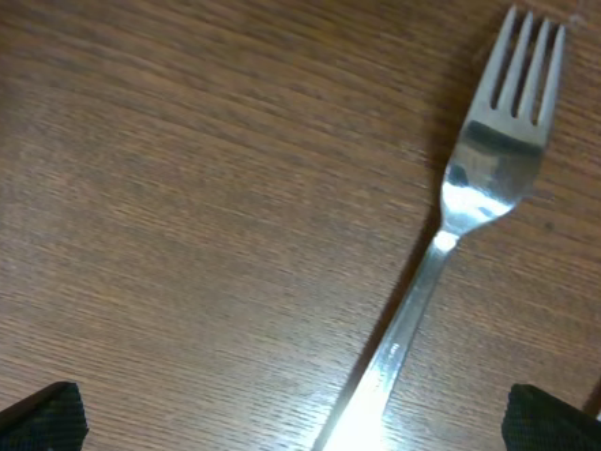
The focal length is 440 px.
If the gripper's shell got scuffed by the fork located at (494, 164), which side, right or left in the camera's view, would the scuff least likely be on?
left
To retreat from the fork located at (494, 164), should a gripper at the image's centre head right or left in the picture?
left
